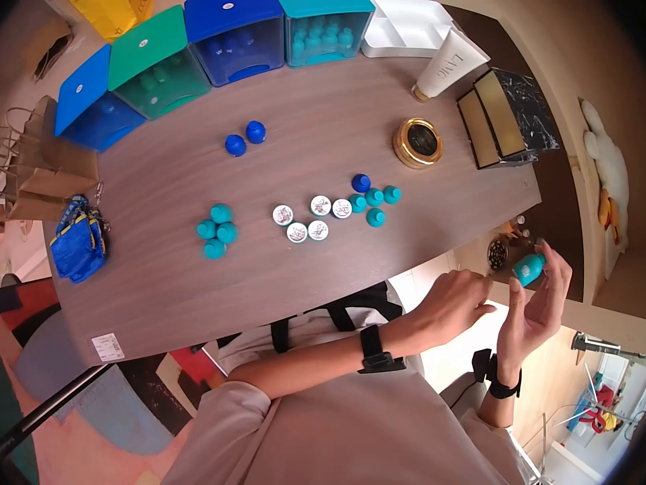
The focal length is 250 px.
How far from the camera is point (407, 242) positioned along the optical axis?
352 millimetres

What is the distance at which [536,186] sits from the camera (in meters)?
0.377

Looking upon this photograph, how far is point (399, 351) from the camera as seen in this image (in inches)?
10.49

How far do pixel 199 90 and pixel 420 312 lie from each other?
0.449m

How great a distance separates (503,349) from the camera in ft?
0.712

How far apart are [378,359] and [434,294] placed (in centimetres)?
11.0

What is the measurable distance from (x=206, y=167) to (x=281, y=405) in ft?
1.154

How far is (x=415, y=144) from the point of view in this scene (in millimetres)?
309

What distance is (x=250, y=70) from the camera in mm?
299

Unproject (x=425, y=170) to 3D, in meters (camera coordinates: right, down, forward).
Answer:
(0.157, -0.109, 0.344)

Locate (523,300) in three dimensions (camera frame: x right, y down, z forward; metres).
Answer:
(0.213, 0.060, 0.193)

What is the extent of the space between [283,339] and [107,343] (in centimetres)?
33.4

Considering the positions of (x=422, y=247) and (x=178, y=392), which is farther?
(x=178, y=392)

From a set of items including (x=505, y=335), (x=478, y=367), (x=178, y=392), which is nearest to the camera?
(x=505, y=335)

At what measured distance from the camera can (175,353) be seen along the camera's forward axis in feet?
2.645

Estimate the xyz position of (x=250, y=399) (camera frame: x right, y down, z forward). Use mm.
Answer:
(-87, 195, 253)

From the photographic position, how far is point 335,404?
29.5 centimetres

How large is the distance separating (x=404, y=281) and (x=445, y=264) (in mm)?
224

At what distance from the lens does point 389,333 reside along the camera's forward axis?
0.920 feet

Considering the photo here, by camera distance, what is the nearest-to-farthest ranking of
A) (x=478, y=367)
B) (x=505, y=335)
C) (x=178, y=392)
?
(x=505, y=335), (x=478, y=367), (x=178, y=392)

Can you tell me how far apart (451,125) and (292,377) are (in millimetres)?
456

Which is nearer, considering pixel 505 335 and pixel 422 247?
pixel 505 335
